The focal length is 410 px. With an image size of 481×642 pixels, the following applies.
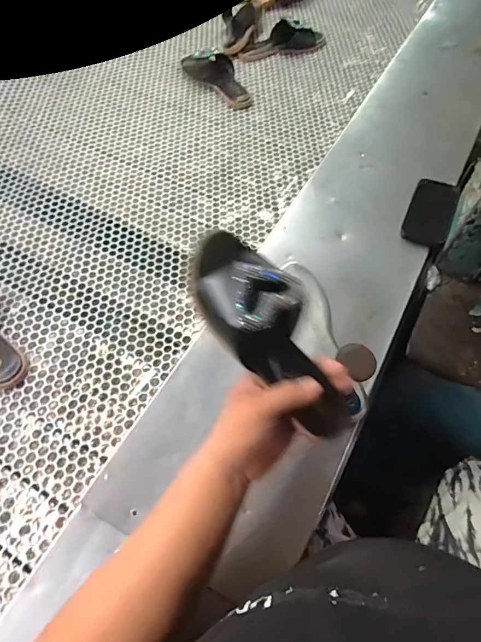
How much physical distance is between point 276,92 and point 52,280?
0.652 meters

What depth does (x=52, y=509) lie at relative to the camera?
0.487 metres

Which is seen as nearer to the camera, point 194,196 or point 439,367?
point 439,367

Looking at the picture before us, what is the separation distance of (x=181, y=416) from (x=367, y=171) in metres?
0.548

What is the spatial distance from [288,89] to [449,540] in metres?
0.922

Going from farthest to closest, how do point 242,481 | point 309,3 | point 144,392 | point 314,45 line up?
1. point 309,3
2. point 314,45
3. point 144,392
4. point 242,481

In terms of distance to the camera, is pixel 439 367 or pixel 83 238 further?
pixel 83 238

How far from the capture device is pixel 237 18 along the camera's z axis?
1083mm

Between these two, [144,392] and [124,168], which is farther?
[124,168]

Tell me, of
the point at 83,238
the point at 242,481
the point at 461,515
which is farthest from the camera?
the point at 83,238

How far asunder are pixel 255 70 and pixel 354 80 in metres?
0.232

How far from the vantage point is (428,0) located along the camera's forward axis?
3.759ft

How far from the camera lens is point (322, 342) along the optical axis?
1.827 ft

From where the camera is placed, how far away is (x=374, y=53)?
1.029 metres

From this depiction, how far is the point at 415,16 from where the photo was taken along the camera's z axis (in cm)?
114.9

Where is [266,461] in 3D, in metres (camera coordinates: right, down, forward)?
(0.024, 0.129, 0.380)

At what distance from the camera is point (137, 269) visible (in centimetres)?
66.9

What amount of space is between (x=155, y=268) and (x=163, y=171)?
0.753 feet

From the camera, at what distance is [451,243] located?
0.628 meters

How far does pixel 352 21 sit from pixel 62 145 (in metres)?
0.872

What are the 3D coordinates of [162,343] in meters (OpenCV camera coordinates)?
(-0.114, 0.032, 0.602)

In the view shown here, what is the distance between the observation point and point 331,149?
793 millimetres

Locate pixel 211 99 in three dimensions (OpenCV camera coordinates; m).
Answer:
(-0.063, -0.484, 0.904)
